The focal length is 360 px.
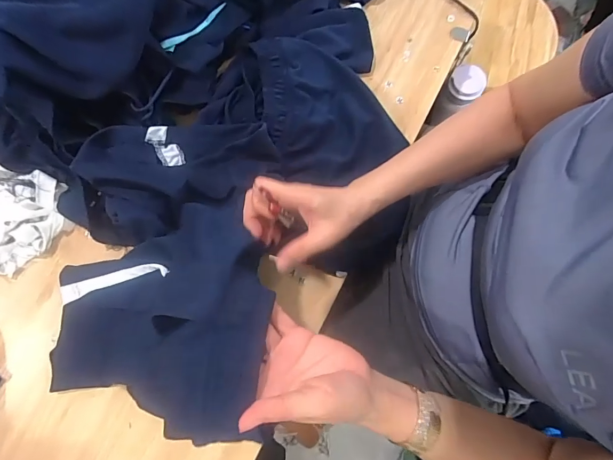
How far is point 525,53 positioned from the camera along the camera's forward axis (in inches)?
30.31

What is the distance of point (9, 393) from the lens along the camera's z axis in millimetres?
462

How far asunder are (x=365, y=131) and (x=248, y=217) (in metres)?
0.23

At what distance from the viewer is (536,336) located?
23.6 cm

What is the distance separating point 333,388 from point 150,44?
0.44m

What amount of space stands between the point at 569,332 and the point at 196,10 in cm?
53.3

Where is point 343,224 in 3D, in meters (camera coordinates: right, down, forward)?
(0.036, -0.006, 0.356)

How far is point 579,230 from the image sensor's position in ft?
0.76

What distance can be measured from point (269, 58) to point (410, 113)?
0.719ft

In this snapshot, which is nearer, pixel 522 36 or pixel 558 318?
pixel 558 318

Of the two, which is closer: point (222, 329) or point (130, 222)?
point (222, 329)

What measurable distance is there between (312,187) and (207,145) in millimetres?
201

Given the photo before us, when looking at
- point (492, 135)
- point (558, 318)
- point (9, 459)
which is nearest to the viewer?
point (558, 318)

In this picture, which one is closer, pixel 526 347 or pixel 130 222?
pixel 526 347

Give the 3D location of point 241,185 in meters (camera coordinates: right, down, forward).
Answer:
(-0.088, -0.059, 0.481)

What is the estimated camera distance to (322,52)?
1.697ft

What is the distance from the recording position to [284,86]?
48.6 centimetres

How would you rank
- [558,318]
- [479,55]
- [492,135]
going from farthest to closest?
1. [479,55]
2. [492,135]
3. [558,318]

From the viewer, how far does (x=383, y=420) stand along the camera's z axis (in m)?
0.28

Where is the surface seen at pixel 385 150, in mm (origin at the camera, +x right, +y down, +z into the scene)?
(107, -109, 488)

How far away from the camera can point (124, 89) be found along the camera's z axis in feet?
1.49

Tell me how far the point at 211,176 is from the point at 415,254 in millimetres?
292

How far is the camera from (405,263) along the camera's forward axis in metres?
0.46
